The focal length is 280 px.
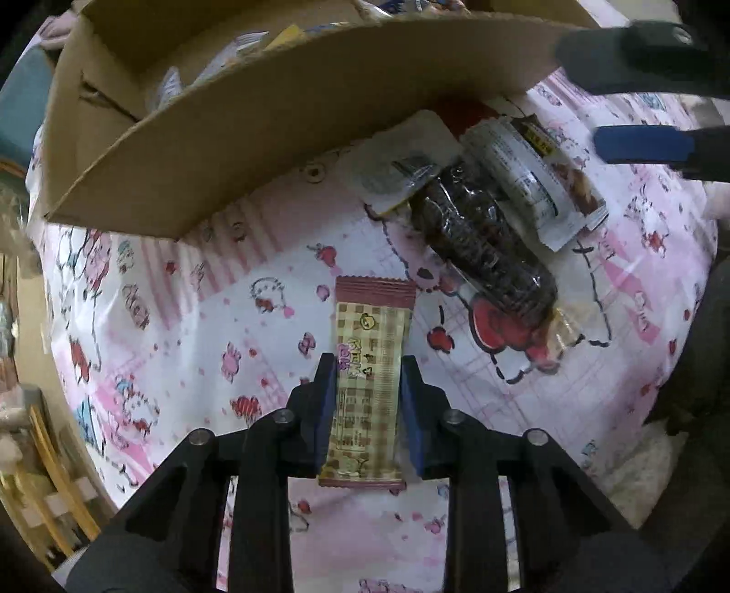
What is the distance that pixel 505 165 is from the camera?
0.117m

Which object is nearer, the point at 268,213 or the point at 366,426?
the point at 366,426

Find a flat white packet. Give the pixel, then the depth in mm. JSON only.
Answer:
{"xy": [402, 160], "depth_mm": 135}

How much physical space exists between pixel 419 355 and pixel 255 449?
84mm

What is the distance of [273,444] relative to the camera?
66 mm

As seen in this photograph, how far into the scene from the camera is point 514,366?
0.124 meters

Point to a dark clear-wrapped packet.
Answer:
(479,242)

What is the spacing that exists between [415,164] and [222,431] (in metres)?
0.173

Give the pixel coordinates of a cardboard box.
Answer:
(256, 123)

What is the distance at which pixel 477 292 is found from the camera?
0.423 ft

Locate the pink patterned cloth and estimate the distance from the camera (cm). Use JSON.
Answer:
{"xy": [183, 319], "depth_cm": 13.2}

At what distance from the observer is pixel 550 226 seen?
0.120 metres

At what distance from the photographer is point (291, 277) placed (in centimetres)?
13.7

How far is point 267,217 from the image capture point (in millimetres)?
140

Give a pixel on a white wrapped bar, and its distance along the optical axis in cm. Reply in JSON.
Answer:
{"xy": [525, 178], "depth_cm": 11.5}

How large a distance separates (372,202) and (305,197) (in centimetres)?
3.6

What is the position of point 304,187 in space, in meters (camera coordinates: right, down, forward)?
(-0.034, -0.057, 0.142)

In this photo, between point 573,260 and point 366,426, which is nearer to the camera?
point 366,426

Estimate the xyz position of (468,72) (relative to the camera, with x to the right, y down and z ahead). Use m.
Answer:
(0.049, -0.107, 0.099)

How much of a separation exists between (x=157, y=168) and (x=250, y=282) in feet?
0.256

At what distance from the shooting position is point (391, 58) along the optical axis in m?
0.072
